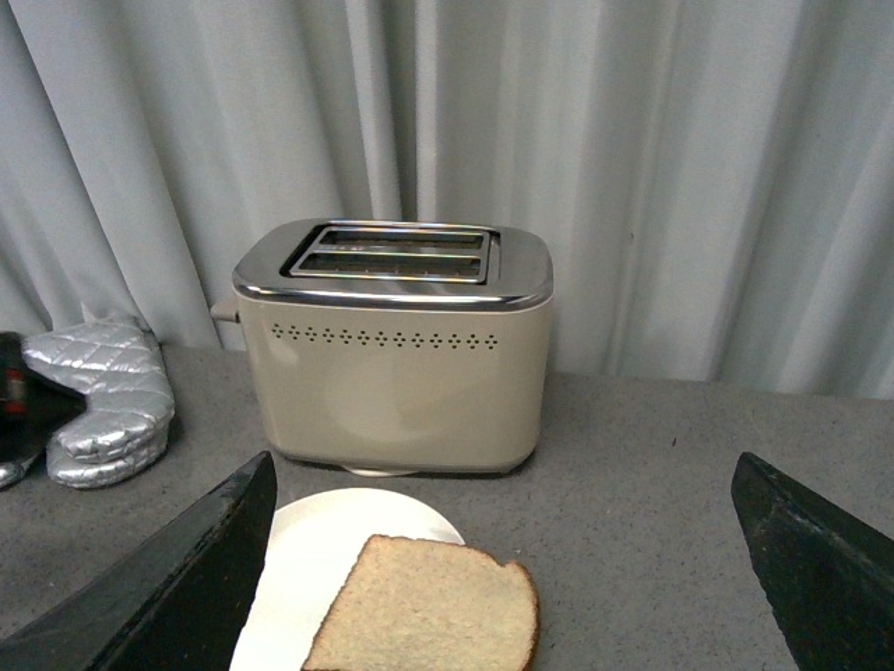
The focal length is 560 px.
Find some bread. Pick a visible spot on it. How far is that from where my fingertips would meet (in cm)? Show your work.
Where the fingertips would meet: pixel (491, 467), depth ≈ 10.0 cm
Bread: pixel (421, 604), depth ≈ 35.9 cm
Ahead = object depth - fingertip depth = 35.9 - 10.0 = 25.9 cm
Right of the fingertips ≈ -2.5 cm
Down from the fingertips ≈ 14.7 cm
Total distance = sqrt(ahead^2 + right^2 + down^2) = sqrt(25.9^2 + (-2.5)^2 + 14.7^2) = 29.9 cm
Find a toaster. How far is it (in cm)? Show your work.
Pixel: (398, 334)
Opposite edges: (246, 342), (547, 352)
Size in the image = sqrt((547 - 246)^2 + (352 - 342)^2) = 301 px
Physical size ≈ 23.6 cm
Depth = focal length * physical size / size in the image = 560 * 23.6 / 301 = 43.9 cm
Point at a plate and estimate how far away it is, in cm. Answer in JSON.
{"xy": [321, 531], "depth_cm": 44.0}
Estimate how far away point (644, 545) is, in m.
0.426
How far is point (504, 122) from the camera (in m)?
0.549
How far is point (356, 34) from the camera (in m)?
0.496
